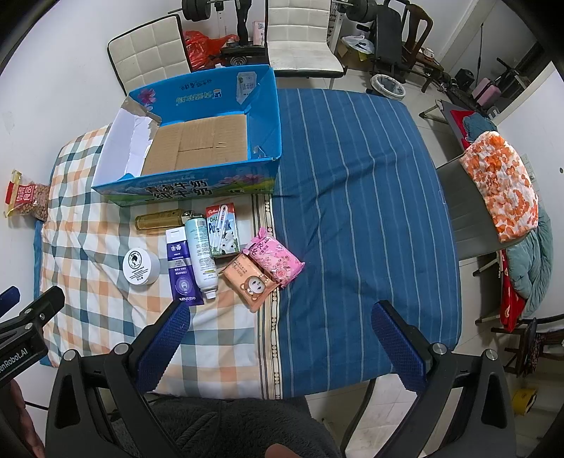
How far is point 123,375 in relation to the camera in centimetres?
4.8

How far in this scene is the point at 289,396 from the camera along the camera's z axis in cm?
31.4

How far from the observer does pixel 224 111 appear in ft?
1.413

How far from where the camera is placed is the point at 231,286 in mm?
350

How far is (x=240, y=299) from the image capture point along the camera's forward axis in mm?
347

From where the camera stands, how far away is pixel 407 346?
70 millimetres

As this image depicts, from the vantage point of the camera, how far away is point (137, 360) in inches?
2.33

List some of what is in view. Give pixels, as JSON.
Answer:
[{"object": "white round jar", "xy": [141, 266]}, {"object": "pink tissue pack", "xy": [276, 259]}, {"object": "milk carton", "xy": [222, 229]}, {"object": "orange tissue pack", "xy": [252, 280]}, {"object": "purple tube", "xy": [181, 267]}, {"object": "orange floral cushion", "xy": [500, 186]}]
